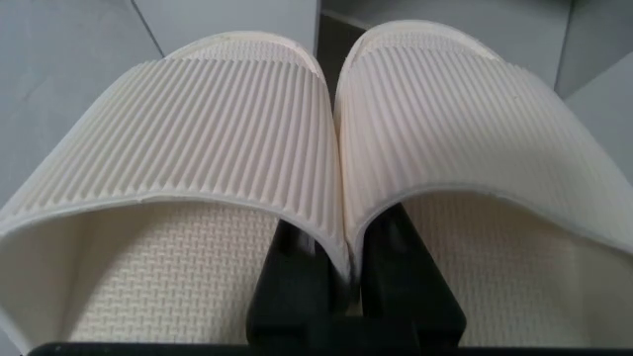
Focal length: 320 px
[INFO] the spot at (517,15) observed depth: 42.9cm
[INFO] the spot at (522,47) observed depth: 41.9cm
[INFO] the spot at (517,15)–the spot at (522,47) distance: 4.9cm
